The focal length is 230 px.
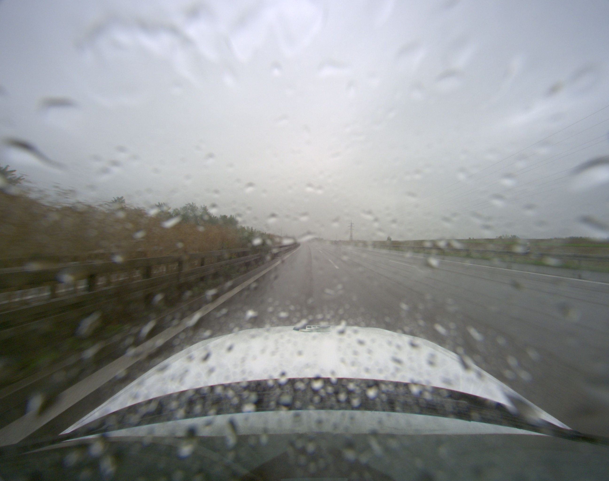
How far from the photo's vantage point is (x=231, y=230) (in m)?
12.7

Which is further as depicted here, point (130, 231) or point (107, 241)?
point (130, 231)

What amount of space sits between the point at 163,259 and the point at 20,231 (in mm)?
2483

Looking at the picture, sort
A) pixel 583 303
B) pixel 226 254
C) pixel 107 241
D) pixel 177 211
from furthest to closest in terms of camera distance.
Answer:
pixel 177 211, pixel 226 254, pixel 583 303, pixel 107 241

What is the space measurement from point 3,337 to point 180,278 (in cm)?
328

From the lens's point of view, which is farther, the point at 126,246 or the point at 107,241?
the point at 126,246

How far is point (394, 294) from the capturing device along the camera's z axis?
627 centimetres

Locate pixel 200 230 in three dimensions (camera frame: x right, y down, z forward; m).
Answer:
(-4.22, -0.32, 8.85)

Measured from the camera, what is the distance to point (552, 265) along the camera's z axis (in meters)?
12.7

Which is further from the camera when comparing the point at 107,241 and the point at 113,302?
the point at 107,241

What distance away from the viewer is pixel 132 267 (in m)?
4.50

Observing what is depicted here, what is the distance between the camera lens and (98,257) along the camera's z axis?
4961 millimetres

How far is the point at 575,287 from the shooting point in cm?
702

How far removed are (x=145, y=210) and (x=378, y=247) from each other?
44.2 metres

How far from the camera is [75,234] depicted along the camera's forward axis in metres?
4.06

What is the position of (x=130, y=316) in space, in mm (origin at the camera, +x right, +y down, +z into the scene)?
(-2928, 1252, 3738)

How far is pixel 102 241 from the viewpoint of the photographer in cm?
473

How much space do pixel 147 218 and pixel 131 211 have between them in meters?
0.50

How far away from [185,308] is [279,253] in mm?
20374

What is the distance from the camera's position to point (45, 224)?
12.2 ft

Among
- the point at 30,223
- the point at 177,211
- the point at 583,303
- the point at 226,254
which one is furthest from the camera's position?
the point at 177,211

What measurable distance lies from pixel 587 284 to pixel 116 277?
1399 cm

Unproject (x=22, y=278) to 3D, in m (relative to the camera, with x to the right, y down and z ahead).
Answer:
(-3.57, 0.49, 2.84)
